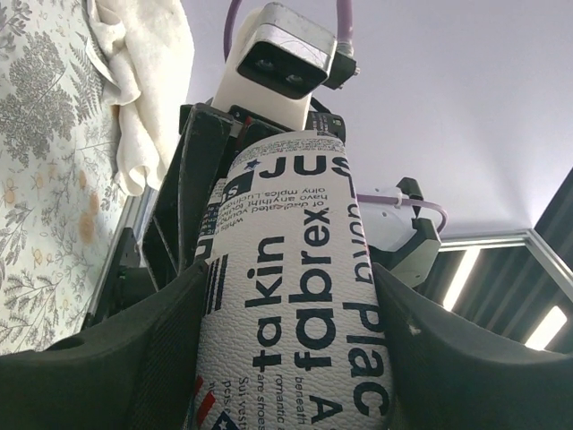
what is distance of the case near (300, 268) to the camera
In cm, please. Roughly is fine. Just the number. 12
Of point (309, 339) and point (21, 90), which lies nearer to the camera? point (309, 339)
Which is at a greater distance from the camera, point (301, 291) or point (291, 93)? point (291, 93)
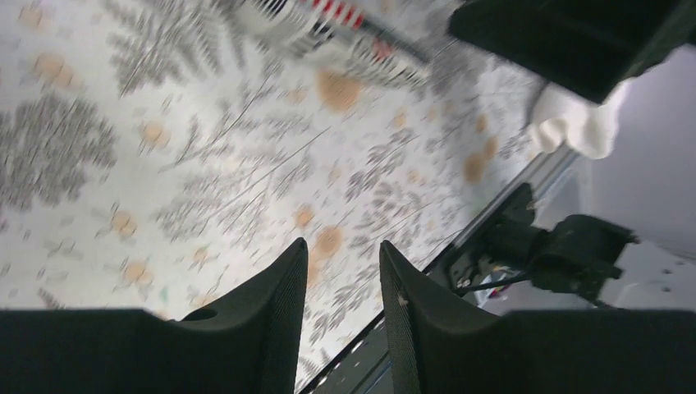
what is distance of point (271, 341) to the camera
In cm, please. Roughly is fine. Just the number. 8
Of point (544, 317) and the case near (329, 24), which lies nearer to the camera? point (544, 317)
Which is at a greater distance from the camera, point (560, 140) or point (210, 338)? point (560, 140)
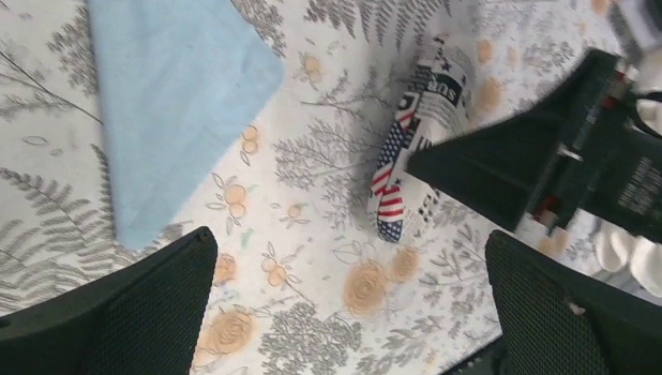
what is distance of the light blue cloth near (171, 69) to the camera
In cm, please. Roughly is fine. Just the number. 24
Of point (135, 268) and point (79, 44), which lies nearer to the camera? point (135, 268)
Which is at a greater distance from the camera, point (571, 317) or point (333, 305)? point (333, 305)
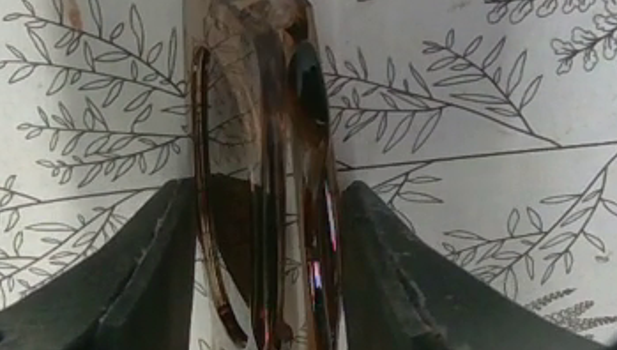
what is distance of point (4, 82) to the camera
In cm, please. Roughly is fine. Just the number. 14
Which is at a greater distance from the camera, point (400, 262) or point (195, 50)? point (195, 50)
